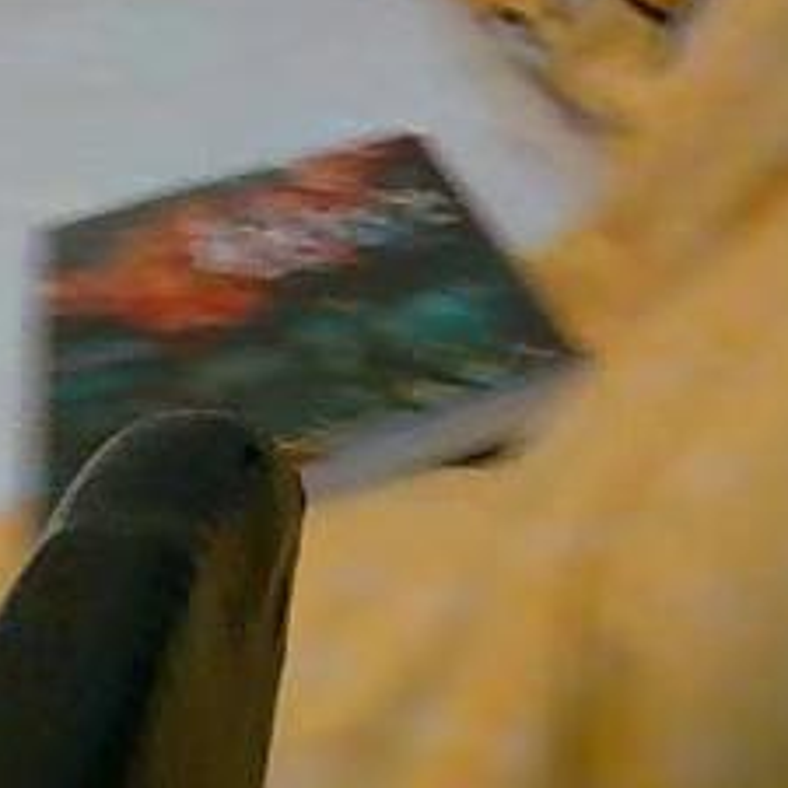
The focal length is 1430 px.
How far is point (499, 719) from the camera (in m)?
0.274
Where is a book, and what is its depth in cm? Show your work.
Location: (285, 295)
Endpoints: (32, 388), (520, 276)
Span in the image = √((520 − 32)² + (388 − 276)²) = 501 px
Real span ≈ 14.4 cm
Distance = focal length × real span ÷ span in the image = 1430 × 14.4 ÷ 501 = 41.1 cm
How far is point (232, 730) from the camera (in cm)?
8.3
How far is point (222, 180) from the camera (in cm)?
52.5
